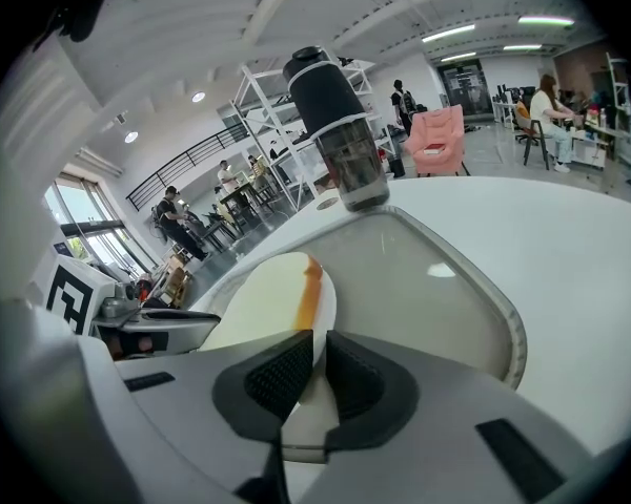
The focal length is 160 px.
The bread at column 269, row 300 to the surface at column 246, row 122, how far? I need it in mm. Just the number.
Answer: 2244
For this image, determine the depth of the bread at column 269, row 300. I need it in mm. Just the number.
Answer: 134
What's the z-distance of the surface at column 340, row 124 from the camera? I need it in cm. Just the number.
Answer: 16.9
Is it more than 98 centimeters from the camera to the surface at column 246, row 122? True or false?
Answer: True
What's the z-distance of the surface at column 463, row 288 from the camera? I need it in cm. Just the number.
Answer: 8.9
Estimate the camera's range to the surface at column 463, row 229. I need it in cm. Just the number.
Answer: 12.9
